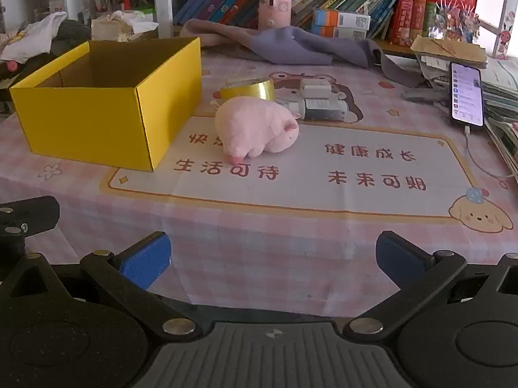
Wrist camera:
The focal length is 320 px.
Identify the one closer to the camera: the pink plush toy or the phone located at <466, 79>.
Looks like the pink plush toy.
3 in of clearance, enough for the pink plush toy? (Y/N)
N
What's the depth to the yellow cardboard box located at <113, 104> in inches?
Its depth is about 13.2 in.
